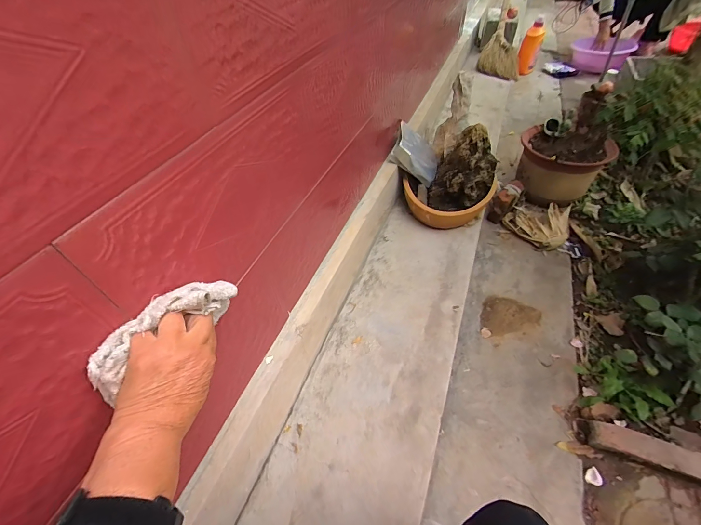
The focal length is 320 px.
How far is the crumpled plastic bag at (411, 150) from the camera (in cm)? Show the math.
Edges: (401, 121), (428, 187)
Physical size ≈ 23.7 cm
Size in the image = √((428 − 401)² + (187 − 121)²) = 71 px
Distance from the camera = focal length × physical size / size in the image = 320 × 23.7 / 71 = 106.8 cm
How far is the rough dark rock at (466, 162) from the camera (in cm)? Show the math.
Edges: (481, 123), (443, 211)
Physical size ≈ 28.9 cm
Size in the image = √((481 − 443)² + (211 − 123)²) = 96 px
Distance from the camera = focal length × physical size / size in the image = 320 × 28.9 / 96 = 96.3 cm
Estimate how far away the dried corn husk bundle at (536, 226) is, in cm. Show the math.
Edges: (501, 223), (569, 223)
Physical size ≈ 24.6 cm
Size in the image = 569 − 501 = 68 px
Distance from the camera = focal length × physical size / size in the image = 320 × 24.6 / 68 = 115.8 cm
